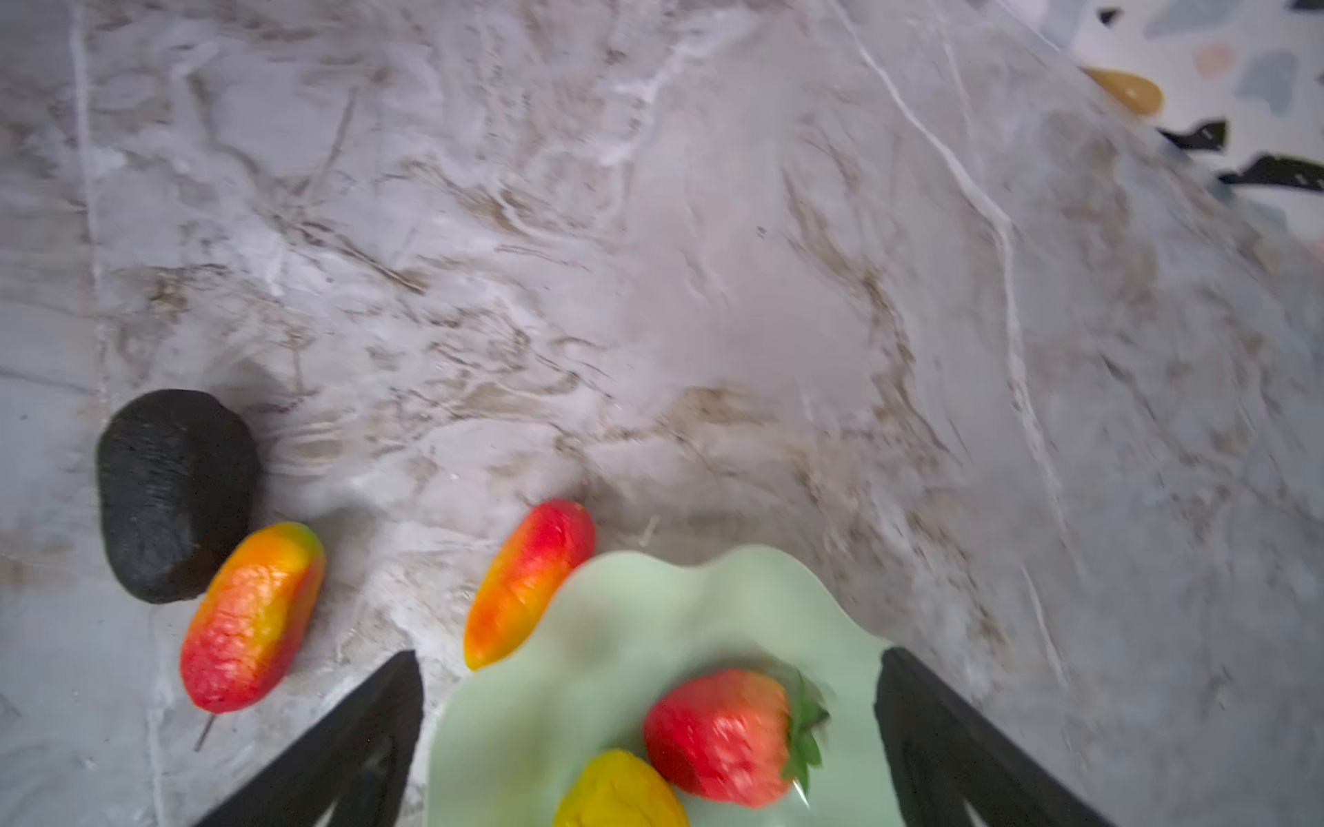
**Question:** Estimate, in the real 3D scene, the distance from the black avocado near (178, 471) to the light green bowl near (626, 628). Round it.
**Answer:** Around 21 cm.

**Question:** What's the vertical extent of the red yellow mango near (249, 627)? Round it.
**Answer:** Around 4 cm.

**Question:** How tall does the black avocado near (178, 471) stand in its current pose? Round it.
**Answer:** Around 5 cm.

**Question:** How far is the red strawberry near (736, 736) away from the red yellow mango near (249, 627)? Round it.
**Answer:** Around 22 cm.

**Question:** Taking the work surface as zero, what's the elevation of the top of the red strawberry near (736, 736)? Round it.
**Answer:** Around 5 cm.

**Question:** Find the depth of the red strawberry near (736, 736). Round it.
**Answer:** Around 20 cm.

